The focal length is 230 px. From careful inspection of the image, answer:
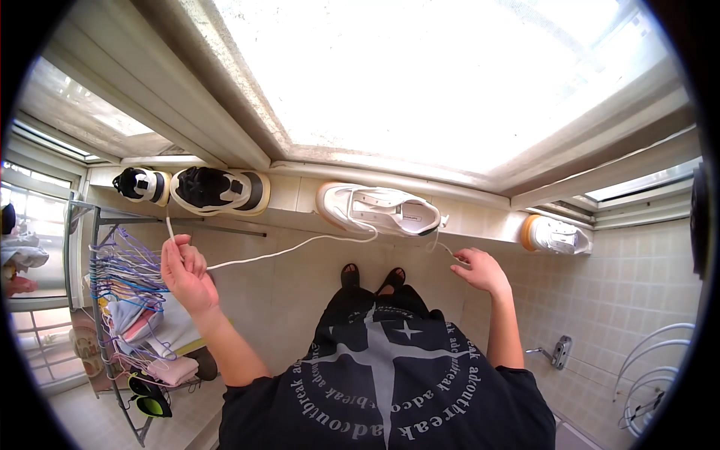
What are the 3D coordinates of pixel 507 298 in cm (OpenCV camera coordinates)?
(31.4, 16.1, 37.8)

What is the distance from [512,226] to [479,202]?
12.4cm

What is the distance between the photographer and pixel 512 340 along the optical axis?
0.352 metres

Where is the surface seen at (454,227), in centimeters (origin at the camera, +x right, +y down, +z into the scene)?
(24.0, 1.9, 51.4)

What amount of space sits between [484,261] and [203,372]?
4.617 ft

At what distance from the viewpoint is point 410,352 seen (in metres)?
0.305

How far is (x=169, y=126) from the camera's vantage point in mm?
271

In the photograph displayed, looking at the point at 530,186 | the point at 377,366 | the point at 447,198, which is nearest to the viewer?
the point at 377,366

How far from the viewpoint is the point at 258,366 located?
1.191 ft

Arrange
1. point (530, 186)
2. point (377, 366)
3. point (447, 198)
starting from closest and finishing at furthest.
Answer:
1. point (377, 366)
2. point (530, 186)
3. point (447, 198)

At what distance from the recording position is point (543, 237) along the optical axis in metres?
0.435

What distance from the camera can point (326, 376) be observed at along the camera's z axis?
11.00 inches

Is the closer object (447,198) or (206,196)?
(206,196)

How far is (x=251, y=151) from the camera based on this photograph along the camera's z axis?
15.85 inches

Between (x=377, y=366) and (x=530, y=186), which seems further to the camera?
(x=530, y=186)

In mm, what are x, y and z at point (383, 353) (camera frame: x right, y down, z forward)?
(46, 204, 309)

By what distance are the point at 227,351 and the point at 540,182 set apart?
610 mm

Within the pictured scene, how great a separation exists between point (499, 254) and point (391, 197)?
1012 millimetres

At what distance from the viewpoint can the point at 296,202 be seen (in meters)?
0.518

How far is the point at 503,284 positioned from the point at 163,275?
0.605 metres

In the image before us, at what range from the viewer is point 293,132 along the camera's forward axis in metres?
0.363

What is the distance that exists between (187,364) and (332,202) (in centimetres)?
86.9
